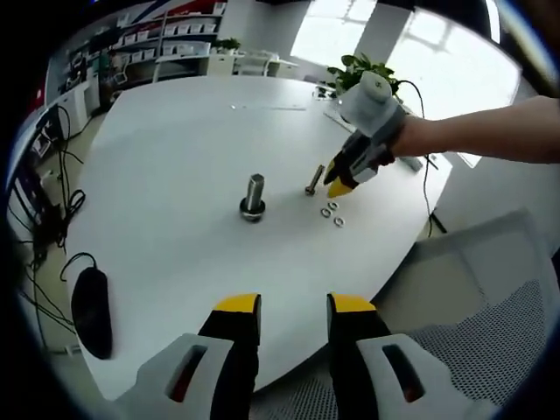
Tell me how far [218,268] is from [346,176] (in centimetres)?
22.0

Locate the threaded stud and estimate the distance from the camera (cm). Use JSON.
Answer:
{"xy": [254, 194], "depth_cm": 22.6}

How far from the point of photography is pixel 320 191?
345 mm

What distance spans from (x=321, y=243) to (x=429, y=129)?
230 millimetres

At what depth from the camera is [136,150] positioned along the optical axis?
274mm

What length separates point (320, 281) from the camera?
0.747ft

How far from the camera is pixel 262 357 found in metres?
0.149

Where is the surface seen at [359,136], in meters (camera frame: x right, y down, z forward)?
(0.108, -0.122, 0.263)

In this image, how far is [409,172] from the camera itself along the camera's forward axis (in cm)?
59.0

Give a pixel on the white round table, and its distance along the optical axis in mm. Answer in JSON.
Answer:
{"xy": [175, 150], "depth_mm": 307}

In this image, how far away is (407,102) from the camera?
197.5 centimetres

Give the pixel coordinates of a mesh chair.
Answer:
[500, 341]

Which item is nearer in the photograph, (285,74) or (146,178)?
(146,178)

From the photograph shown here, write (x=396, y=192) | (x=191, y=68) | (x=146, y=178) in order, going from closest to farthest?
(x=146, y=178) < (x=396, y=192) < (x=191, y=68)

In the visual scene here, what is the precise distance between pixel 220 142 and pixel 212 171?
0.101 m

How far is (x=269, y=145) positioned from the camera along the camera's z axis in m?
0.401

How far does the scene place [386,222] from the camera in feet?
1.136

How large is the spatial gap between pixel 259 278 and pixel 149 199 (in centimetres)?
20.7

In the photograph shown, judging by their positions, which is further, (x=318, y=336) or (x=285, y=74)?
(x=285, y=74)

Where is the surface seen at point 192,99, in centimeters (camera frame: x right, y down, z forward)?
(-34.5, -39.6, 49.0)

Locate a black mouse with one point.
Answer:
[89, 313]

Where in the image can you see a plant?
(360, 69)
